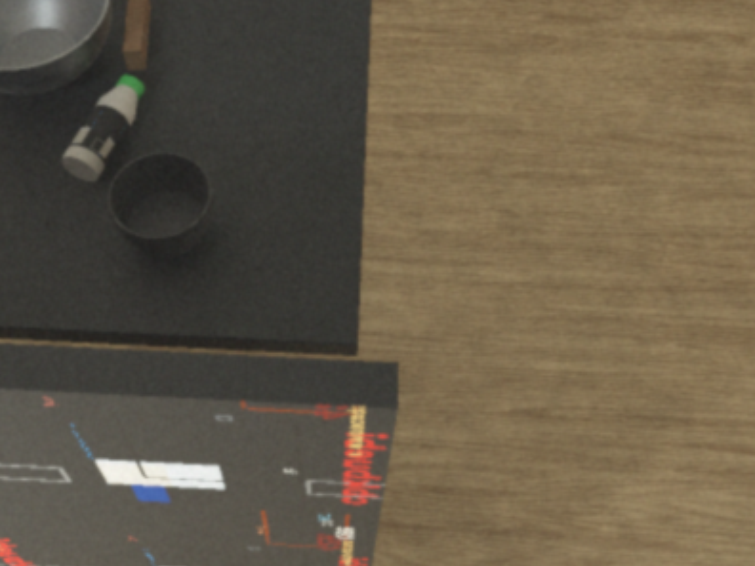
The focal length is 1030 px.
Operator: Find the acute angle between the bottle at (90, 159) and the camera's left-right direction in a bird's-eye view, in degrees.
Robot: 70 deg
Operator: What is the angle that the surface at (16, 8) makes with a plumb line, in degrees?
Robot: 44 deg
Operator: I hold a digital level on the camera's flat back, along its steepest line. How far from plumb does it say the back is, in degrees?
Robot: 62 deg
